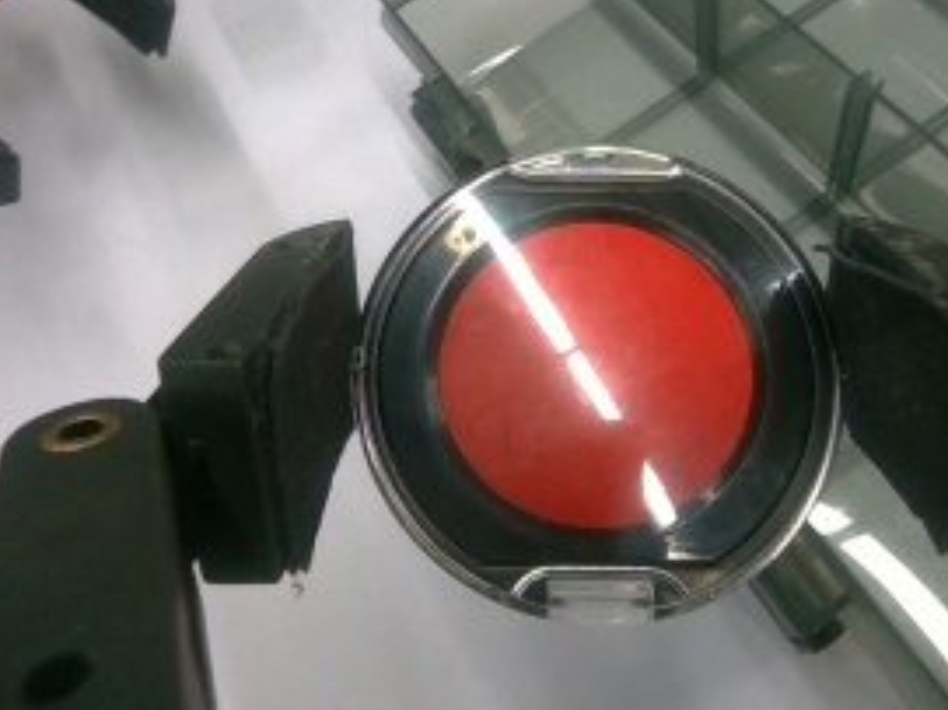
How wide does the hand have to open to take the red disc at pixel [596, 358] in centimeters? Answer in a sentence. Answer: I'd say 3.7 centimetres.
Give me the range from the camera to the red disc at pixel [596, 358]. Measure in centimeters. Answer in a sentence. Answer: I'd say 8.9 centimetres.
